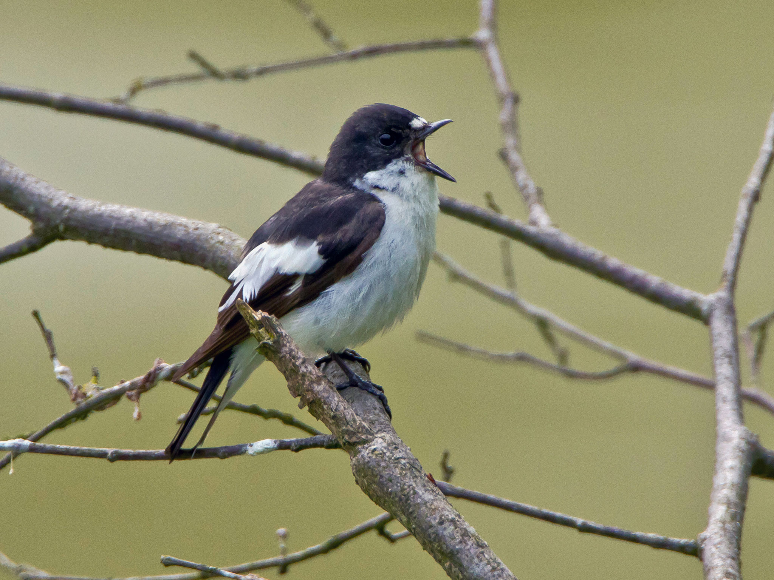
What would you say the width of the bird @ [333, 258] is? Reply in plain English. The real width of the bird @ [333, 258] is roughly 5.0 cm.
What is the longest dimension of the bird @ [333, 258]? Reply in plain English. Judging from the image, the bird @ [333, 258] is about 13.0 cm long.
